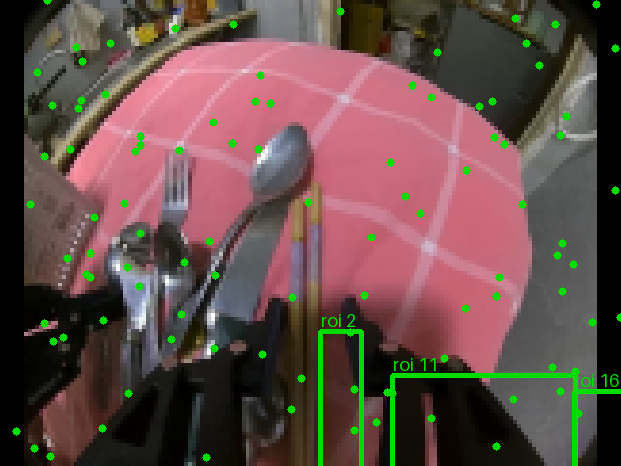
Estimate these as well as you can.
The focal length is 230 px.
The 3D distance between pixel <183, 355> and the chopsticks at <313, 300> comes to 3.1in.
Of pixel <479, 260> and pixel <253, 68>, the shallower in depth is pixel <479, 260>.
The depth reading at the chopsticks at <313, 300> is 4.4in.
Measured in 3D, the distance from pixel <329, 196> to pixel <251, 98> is 4.4in.
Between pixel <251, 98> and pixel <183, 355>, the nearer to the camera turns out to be pixel <183, 355>.
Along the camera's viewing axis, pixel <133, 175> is 6.1in out.
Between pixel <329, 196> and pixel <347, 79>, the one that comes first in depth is pixel <329, 196>.
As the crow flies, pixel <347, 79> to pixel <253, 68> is 3.6in.
